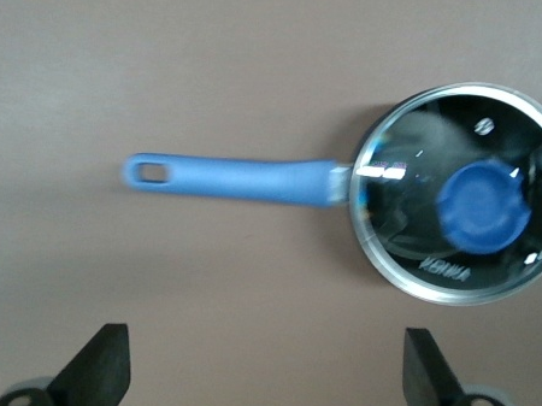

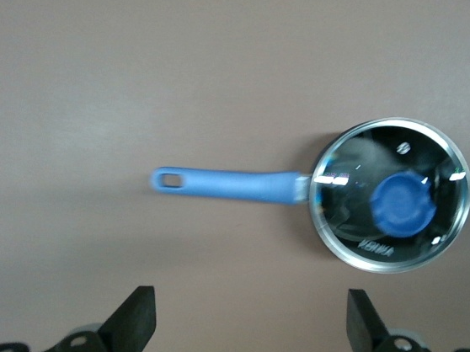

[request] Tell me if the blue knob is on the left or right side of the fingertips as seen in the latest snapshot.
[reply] right
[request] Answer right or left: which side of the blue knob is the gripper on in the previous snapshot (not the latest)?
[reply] left
